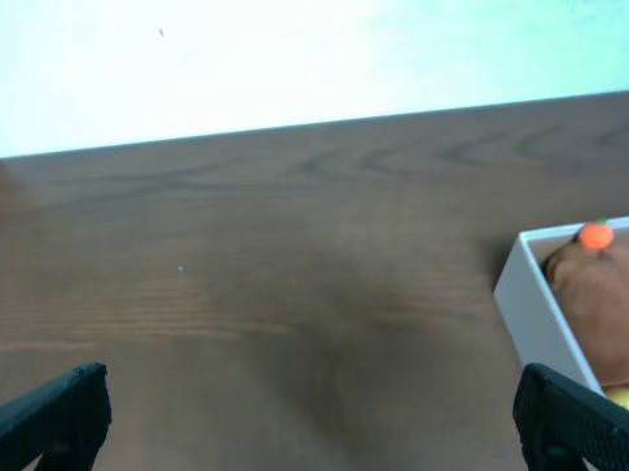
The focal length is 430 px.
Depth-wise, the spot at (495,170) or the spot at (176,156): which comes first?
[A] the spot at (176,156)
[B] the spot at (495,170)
B

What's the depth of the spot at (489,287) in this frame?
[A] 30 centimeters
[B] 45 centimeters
B

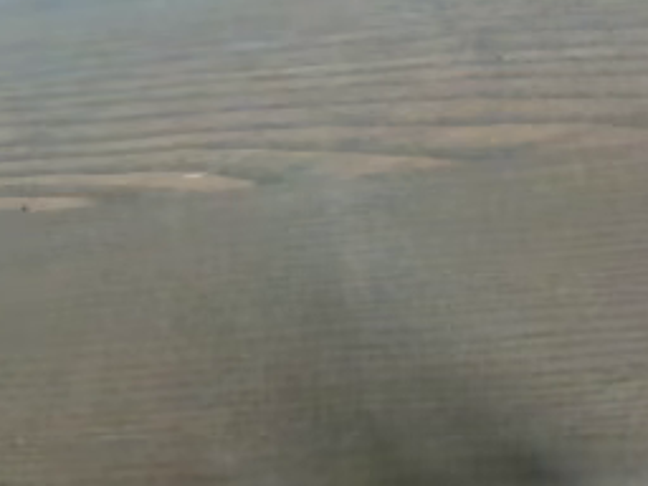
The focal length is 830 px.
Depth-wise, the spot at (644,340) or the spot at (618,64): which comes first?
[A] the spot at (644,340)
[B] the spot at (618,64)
A

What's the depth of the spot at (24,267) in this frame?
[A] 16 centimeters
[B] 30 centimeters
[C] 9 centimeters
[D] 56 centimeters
B

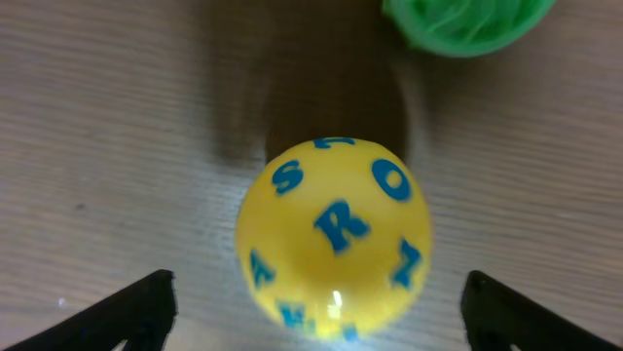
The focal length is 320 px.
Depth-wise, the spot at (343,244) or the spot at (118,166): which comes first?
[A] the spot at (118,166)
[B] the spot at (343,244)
B

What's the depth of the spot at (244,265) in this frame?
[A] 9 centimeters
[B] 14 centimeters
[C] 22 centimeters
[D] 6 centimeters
A

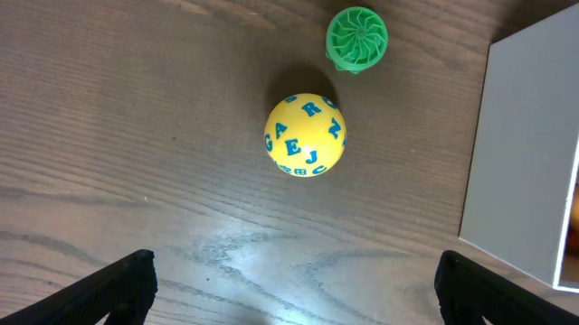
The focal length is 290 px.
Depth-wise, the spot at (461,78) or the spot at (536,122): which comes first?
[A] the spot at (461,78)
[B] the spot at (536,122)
B

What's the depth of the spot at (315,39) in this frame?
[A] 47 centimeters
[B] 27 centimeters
B

